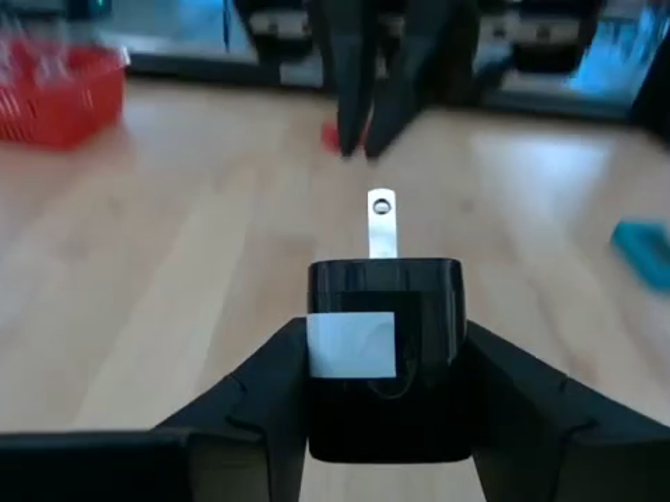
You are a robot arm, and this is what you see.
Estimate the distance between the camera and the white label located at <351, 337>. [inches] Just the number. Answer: 3.3
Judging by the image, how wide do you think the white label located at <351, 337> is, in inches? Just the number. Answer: 0.7
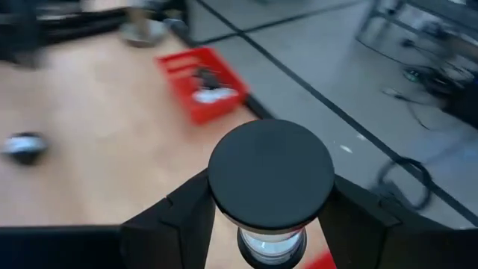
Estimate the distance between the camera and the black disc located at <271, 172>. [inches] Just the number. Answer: 3.3
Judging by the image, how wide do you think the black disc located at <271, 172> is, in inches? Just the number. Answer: 1.7
